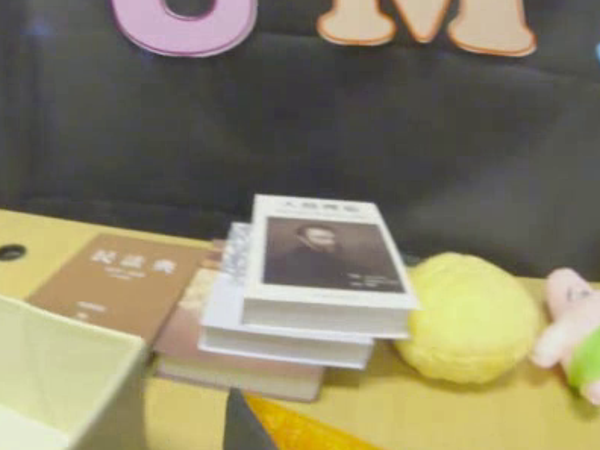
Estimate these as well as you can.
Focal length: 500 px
Which of the surface at (399,156) and the surface at (158,414) is the camera farther from? Answer in a sentence.
The farther one is the surface at (399,156).
Camera distance of the surface at (455,297)? Give it in cm. Answer in a sentence.
Its depth is about 50.2 cm.
how much further back is the surface at (408,64) compared to the surface at (382,308)
Give it in cm. Answer in a sentence.
It's 32.2 cm deeper.
